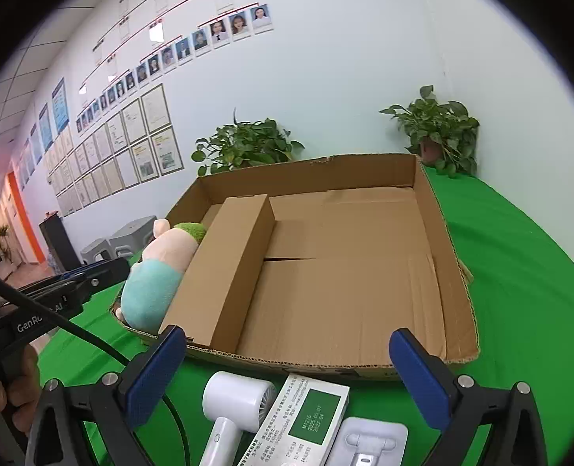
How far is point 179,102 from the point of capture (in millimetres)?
1273

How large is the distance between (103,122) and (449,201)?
234.9cm

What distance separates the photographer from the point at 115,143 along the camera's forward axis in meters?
1.535

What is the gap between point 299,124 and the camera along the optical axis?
1.185 meters

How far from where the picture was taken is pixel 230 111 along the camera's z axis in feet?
4.061

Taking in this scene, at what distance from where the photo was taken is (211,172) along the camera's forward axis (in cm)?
117.1

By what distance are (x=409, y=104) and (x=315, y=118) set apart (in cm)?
48.9

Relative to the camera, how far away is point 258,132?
1088 mm

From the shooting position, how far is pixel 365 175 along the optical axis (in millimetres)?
422

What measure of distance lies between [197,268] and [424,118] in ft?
3.281

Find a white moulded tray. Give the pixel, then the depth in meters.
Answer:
(362, 455), 0.125 meters

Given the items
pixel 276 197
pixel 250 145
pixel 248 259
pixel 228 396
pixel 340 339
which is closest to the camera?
pixel 228 396

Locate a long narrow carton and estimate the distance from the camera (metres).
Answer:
(226, 266), 0.295 metres

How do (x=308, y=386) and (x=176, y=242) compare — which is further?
(x=176, y=242)

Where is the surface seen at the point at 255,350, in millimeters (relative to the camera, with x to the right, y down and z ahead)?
(-37, 137, 259)

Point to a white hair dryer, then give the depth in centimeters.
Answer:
(229, 413), 16.5 centimeters

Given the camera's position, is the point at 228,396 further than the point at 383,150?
No

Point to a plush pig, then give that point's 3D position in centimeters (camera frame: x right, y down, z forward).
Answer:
(155, 275), at (-17.3, 5.2, 28.0)

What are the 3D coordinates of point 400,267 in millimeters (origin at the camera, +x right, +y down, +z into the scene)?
(150, 43, 295)

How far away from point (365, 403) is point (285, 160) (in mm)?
1118

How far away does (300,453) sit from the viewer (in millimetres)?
127

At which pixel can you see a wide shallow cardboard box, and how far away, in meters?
[454,259], 0.210 meters
